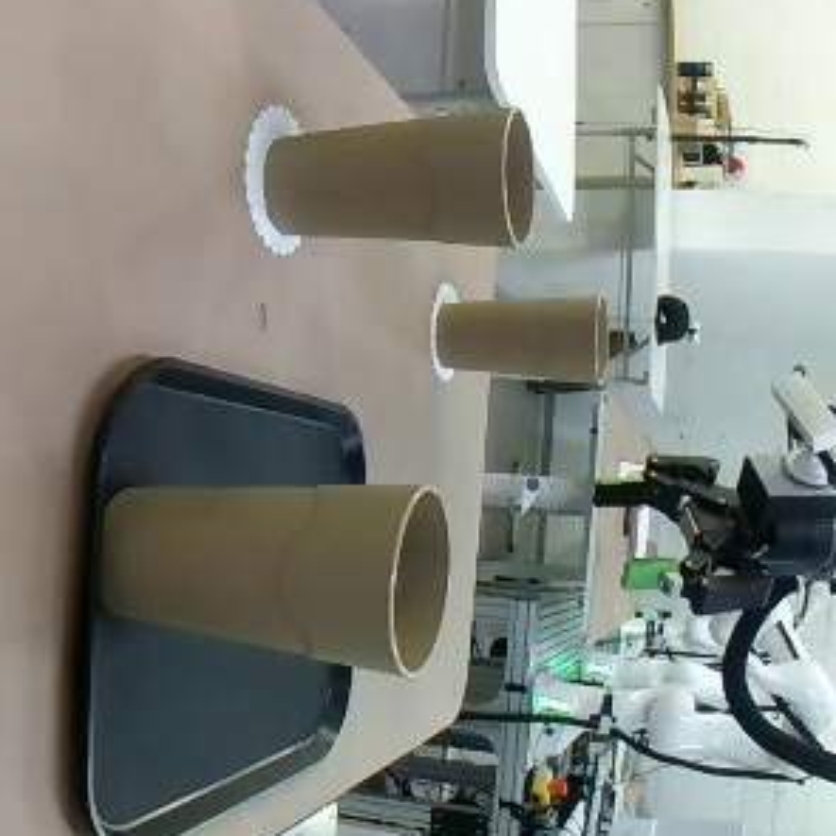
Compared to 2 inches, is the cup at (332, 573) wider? yep
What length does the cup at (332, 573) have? 6.6 inches
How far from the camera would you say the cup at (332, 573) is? 16.8 inches
